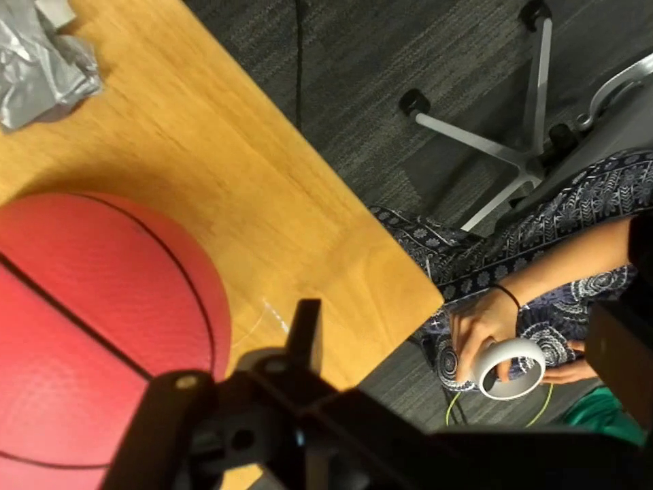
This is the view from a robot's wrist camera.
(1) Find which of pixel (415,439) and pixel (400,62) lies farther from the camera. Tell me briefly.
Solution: Pixel (400,62) is more distant.
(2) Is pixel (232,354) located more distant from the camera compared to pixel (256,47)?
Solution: no
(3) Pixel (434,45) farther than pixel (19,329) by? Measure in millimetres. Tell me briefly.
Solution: Approximately 1081 mm.
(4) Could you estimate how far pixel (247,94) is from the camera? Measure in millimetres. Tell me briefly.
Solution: Pixel (247,94) sits about 254 mm away.
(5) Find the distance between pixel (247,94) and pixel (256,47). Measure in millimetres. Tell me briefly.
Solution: My estimate is 952 mm.
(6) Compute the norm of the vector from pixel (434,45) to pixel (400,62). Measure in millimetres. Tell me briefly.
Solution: Close to 100 mm.
